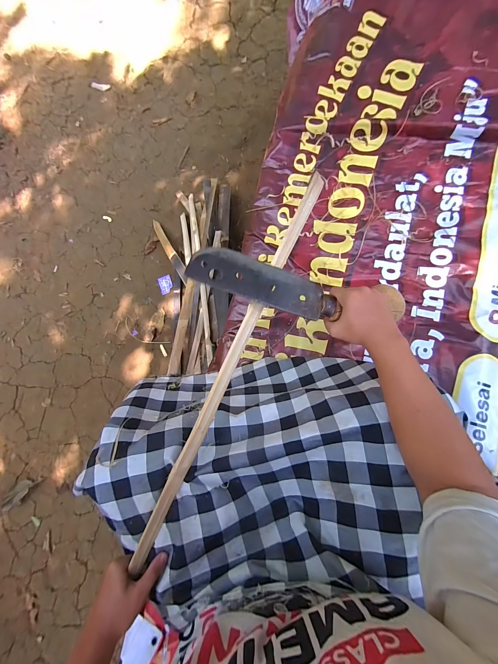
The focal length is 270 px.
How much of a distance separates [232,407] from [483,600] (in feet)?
1.231

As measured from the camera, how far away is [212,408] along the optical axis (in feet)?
1.371

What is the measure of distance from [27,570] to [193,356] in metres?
1.218

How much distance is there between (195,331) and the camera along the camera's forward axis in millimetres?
946

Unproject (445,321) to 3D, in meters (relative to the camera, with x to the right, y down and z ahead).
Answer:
(0.421, -0.022, 0.574)

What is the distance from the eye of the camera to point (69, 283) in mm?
1274

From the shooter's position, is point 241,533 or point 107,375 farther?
point 107,375

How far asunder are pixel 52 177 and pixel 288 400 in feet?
5.324

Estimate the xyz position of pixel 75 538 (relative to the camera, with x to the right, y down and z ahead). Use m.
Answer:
(-0.719, 0.856, 1.108)

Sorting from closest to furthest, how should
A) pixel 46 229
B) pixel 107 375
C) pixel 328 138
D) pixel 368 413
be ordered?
pixel 368 413, pixel 328 138, pixel 107 375, pixel 46 229

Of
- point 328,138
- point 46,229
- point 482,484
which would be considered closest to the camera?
point 482,484

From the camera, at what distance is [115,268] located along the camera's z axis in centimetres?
124.7

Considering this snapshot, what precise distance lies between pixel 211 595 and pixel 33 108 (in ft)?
6.812

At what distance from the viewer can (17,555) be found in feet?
3.870

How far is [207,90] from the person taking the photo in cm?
125.9

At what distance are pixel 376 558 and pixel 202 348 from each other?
0.710m

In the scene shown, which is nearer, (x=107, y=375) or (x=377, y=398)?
(x=377, y=398)

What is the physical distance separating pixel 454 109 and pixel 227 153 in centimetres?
87.7

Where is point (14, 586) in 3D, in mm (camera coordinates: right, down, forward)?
(-1002, 1086, 1142)

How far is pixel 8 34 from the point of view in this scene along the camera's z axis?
150.0 centimetres

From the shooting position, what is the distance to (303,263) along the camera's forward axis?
0.650m

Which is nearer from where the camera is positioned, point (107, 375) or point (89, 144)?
point (107, 375)

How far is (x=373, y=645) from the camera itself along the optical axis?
203mm
